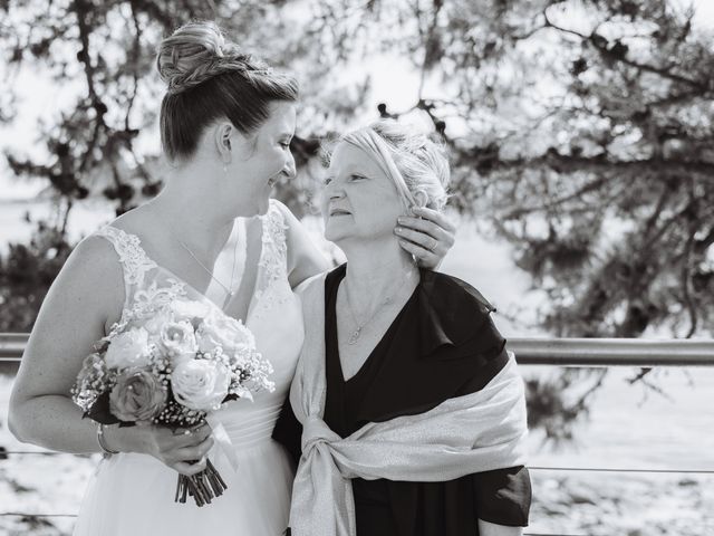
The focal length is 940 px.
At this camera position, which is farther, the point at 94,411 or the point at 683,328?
the point at 683,328

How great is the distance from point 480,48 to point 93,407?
16.0 ft

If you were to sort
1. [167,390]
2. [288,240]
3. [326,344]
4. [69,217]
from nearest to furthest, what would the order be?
[167,390] < [326,344] < [288,240] < [69,217]

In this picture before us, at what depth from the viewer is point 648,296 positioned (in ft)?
22.2

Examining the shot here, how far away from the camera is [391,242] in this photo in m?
2.47

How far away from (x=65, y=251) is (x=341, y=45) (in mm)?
2328

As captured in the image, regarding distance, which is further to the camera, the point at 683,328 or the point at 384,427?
the point at 683,328

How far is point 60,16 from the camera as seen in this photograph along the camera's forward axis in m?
6.42

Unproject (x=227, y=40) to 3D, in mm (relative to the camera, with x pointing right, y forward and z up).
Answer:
(-371, 2682, 648)

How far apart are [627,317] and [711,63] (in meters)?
1.83

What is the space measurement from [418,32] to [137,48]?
189 cm

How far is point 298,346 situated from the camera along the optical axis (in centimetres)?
259

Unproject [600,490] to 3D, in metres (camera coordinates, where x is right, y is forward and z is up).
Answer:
(2.35, 9.05, -2.14)

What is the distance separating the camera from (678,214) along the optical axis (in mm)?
6746

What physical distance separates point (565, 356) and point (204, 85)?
1402 millimetres

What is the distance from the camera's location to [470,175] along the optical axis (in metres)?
6.44

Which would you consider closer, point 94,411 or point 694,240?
point 94,411

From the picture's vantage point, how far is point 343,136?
2525mm

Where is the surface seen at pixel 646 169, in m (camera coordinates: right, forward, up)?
(2.00, 6.49, 0.68)

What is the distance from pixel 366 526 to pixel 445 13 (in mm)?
4761

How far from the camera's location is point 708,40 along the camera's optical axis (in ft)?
20.1

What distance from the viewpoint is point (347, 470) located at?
2.35 meters

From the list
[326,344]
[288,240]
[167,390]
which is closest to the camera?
[167,390]
